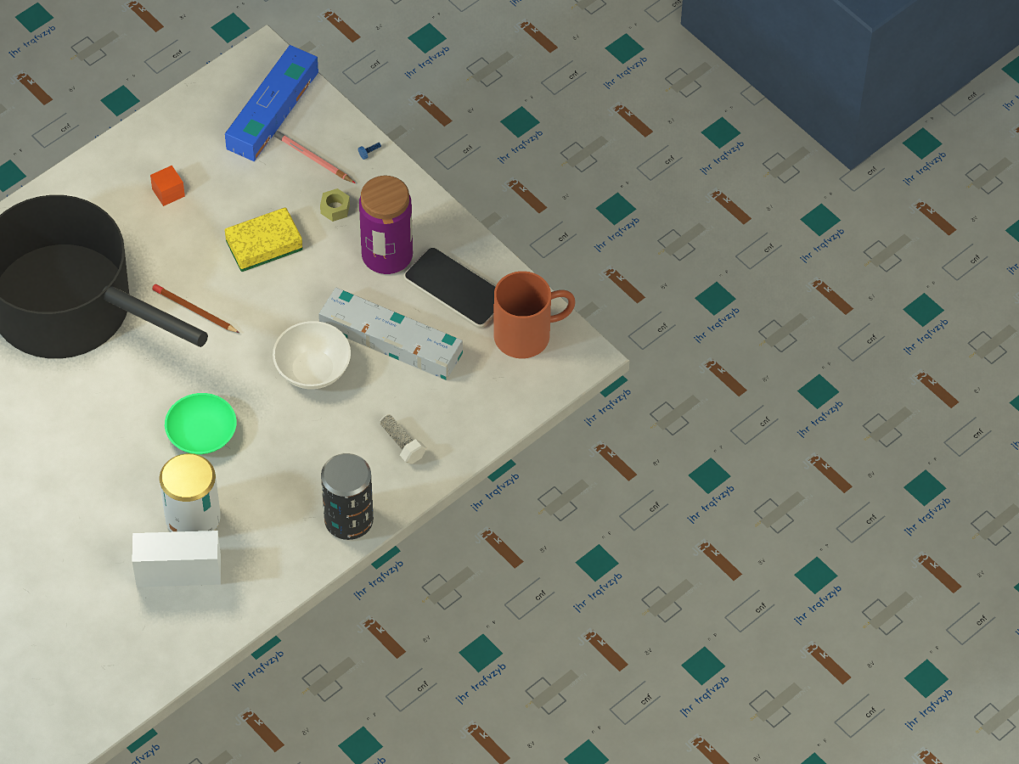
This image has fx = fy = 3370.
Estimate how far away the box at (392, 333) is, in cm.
480.8
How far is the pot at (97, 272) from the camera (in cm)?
469.4
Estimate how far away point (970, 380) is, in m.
5.46
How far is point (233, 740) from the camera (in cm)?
509.6
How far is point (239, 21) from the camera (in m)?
5.85
